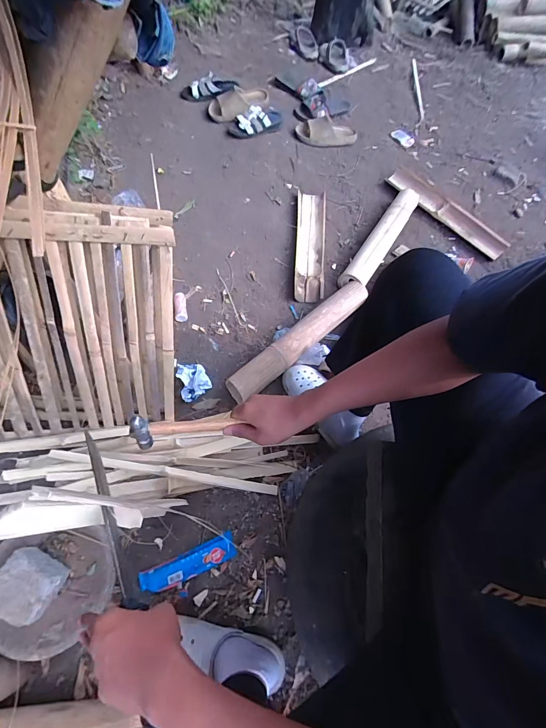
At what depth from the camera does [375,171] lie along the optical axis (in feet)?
4.53

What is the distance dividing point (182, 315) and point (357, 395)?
2.268 feet

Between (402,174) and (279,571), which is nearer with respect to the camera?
(279,571)

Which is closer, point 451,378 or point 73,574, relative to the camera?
point 451,378

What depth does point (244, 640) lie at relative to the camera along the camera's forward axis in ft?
2.17

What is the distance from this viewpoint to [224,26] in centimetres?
161.0

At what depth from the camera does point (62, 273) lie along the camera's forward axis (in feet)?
2.17

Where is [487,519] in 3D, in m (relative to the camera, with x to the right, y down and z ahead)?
(0.195, 0.142, 0.309)

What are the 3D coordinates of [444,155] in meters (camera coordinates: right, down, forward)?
(0.752, -0.917, 1.496)

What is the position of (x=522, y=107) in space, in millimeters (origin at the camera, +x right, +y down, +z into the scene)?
(1238, -1275, 1691)

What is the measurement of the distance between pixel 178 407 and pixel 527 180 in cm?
167.5

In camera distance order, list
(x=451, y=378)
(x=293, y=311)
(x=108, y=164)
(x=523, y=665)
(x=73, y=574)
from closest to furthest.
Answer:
(x=523, y=665), (x=451, y=378), (x=73, y=574), (x=293, y=311), (x=108, y=164)

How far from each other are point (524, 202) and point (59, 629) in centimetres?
198.7

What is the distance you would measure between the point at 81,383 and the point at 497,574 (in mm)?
807

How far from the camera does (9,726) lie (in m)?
0.58

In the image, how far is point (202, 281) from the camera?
1.10m

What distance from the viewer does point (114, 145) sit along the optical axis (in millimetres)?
1285

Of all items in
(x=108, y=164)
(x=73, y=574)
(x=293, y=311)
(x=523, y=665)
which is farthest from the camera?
(x=108, y=164)

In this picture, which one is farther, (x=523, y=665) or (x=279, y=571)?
(x=279, y=571)

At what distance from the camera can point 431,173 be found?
4.595 feet

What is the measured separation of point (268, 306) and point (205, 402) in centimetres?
37.3

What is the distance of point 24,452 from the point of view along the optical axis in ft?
2.65

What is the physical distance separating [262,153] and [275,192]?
7.63 inches
